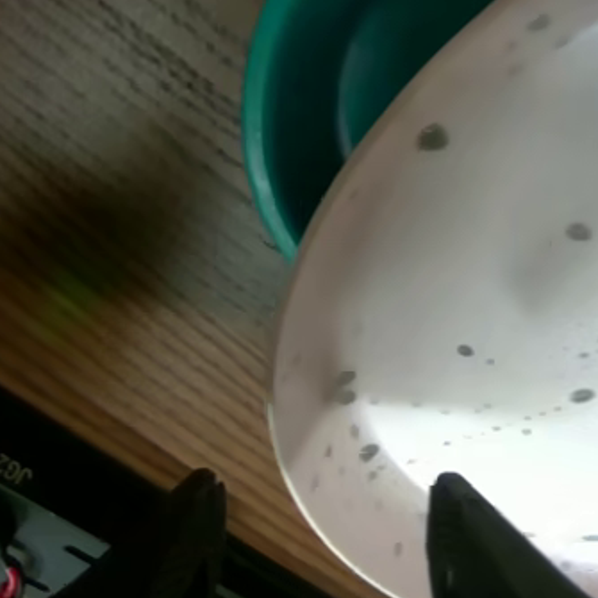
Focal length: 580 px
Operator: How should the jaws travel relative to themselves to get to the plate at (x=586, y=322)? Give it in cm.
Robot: 5.0 cm to the right, then 2.0 cm up, then 2.5 cm forward
